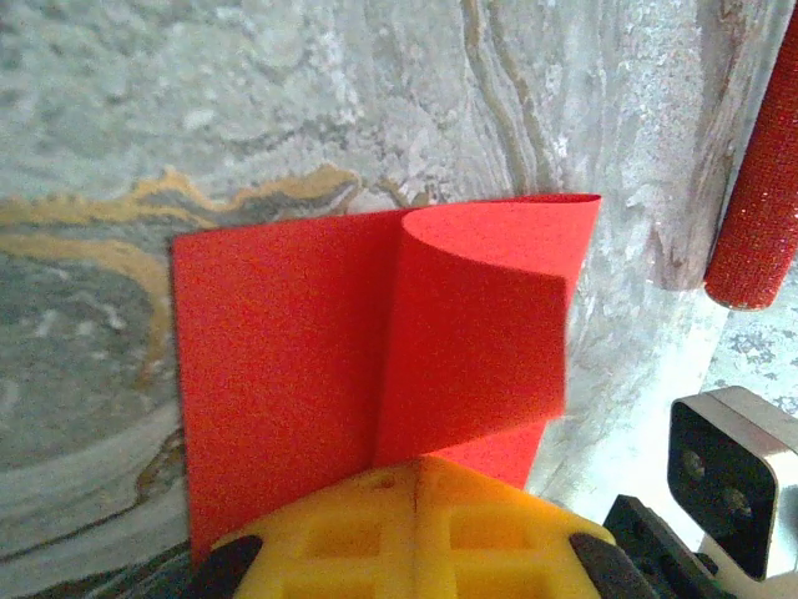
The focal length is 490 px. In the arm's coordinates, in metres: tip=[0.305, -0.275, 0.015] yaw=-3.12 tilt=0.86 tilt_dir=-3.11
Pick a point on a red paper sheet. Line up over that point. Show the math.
Red paper sheet: pixel (350, 343)
Going straight down, the gripper lands at: (399, 476)
Error right in the picture ≈ -0.012 m
Error up in the picture ≈ 0.036 m
Picture right, in the arm's axes = (cos(yaw), sin(yaw)) = (cos(-3.12), sin(-3.12)) = (-1.000, -0.022)
Picture up, in the arm's axes = (-sin(yaw), cos(yaw)) = (0.022, -1.000)
Move = error right × picture right + error up × picture up = -0.012 × (-1.000, -0.022) + 0.036 × (0.022, -1.000) = (0.013, -0.036) m
Target = tip + move = (0.305, -0.275) + (0.013, -0.036) = (0.318, -0.311) m
Length of the move = √(0.013² + (-0.036)²) = 0.038 m
Lined up before the move (within 0.02 m)? 0.038 ≥ 0.02, so no
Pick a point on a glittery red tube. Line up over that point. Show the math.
Glittery red tube: pixel (757, 242)
Going straight down, the gripper lands at: (399, 476)
Error right in the picture ≈ 0.273 m
Error up in the picture ≈ -0.017 m, after correcting for the viewing angle (in raw pixels, the point is above the landing spot)
Picture right, in the arm's axes = (cos(yaw), sin(yaw)) = (cos(-3.12), sin(-3.12)) = (-1.000, -0.022)
Picture up, in the arm's axes = (-sin(yaw), cos(yaw)) = (0.022, -1.000)
Move = error right × picture right + error up × picture up = 0.273 × (-1.000, -0.022) + (-0.017) × (0.022, -1.000) = (-0.273, 0.011) m
Target = tip + move = (0.305, -0.275) + (-0.273, 0.011) = (0.032, -0.264) m
Length of the move = √((-0.273)² + 0.011²) = 0.273 m
Lined up before the move (within 0.02 m)? 0.273 ≥ 0.02, so no
